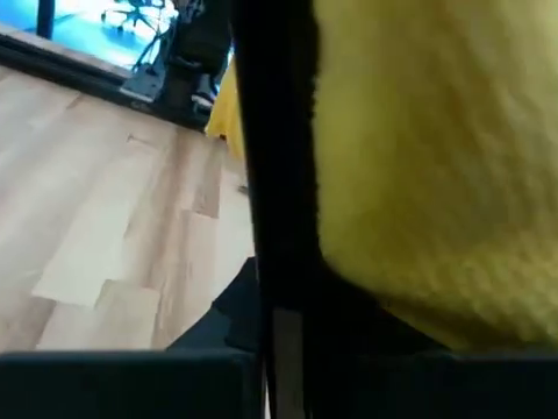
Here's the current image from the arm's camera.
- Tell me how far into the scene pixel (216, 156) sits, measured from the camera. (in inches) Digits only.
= 21.7
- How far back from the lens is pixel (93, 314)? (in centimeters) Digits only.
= 25.9
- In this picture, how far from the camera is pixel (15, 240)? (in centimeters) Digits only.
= 28.2
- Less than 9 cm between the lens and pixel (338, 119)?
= Yep
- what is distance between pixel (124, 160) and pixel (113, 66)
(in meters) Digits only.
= 0.291
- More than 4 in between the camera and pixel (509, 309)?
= Nope
